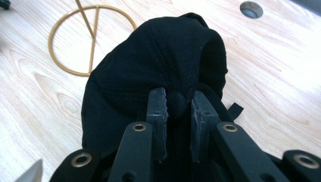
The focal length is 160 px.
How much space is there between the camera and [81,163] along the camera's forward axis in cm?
5.7

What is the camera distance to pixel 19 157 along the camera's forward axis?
0.723 ft

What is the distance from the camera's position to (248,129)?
9.76 inches

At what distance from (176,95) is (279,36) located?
0.331m

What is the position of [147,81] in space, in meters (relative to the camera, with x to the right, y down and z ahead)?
(-0.008, -0.007, 0.114)

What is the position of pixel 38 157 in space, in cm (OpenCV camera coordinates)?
(-16.4, 9.0, 22.2)

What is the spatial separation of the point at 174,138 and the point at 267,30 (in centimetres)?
34.2

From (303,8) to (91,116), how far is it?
46.7 centimetres

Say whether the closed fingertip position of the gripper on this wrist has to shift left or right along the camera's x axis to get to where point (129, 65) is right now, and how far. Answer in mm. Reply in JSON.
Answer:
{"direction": "left", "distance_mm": 33}

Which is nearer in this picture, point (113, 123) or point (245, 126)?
point (113, 123)

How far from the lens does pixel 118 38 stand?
30.2 cm

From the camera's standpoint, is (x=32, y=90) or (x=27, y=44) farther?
(x=27, y=44)

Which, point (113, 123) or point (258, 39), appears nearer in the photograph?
point (113, 123)

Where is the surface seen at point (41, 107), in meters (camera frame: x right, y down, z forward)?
(-0.179, 0.025, 0.247)

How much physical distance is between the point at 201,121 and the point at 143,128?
28 millimetres

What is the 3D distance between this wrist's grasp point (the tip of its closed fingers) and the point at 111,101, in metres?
0.053

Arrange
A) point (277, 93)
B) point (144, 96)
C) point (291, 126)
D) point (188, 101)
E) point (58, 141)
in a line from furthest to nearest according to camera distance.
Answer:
point (277, 93)
point (291, 126)
point (58, 141)
point (144, 96)
point (188, 101)

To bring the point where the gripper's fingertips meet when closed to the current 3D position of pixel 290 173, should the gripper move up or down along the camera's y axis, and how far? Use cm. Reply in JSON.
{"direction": "down", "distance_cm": 1.9}

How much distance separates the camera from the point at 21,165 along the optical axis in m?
0.217

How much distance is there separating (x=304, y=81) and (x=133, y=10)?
34.0cm

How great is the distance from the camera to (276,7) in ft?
1.148

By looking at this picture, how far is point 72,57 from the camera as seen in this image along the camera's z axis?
28.2 centimetres

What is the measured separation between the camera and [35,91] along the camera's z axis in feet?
0.841

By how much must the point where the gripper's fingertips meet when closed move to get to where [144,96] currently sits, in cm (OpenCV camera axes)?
(-2.0, -0.5, 0.6)

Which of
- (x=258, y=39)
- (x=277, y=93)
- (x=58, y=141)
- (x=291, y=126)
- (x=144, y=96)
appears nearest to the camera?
(x=144, y=96)

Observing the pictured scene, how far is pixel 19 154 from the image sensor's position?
222 millimetres

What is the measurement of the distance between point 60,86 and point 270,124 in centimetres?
33.5
